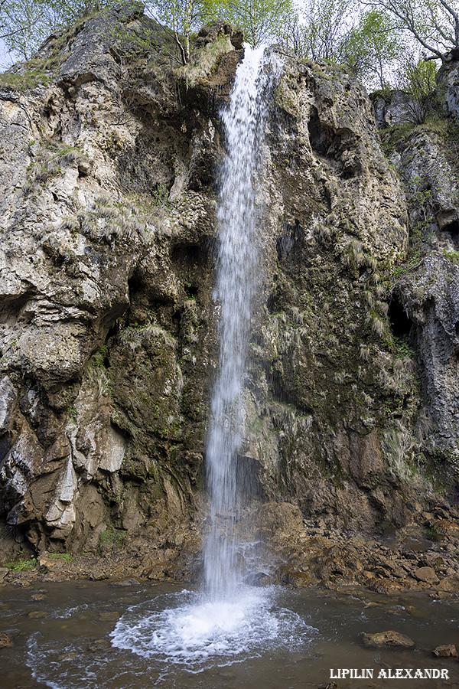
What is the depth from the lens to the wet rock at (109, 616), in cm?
557.0
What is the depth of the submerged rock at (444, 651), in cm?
451.2
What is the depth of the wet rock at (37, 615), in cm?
554.7
